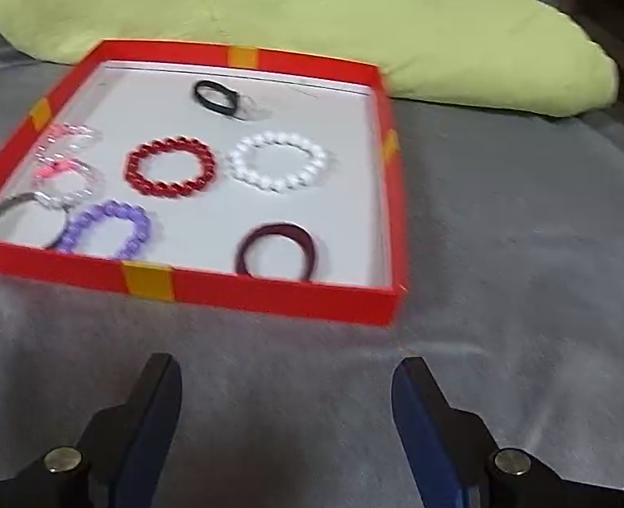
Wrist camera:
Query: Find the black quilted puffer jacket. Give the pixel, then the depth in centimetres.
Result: Black quilted puffer jacket not visible.
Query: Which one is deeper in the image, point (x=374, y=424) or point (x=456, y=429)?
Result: point (x=374, y=424)
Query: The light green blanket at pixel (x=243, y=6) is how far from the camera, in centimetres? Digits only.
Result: 41.8
